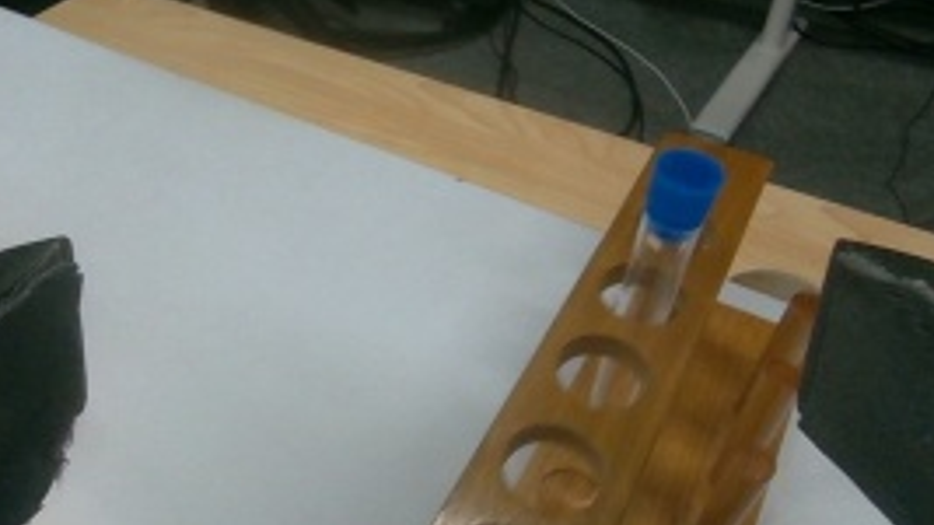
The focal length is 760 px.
Q: Tell me how wide the blue cap @ 687,169 is. In inches, please. Tell me briefly.
A: Roughly 0.5 inches.
Q: Depth estimate for the blue cap @ 687,169, please. In inches, please. Tell me briefly.
A: Roughly 7.2 inches.
Q: How long is the blue cap @ 687,169 in inches? Answer in a sentence.
A: My estimate is 0.8 inches.
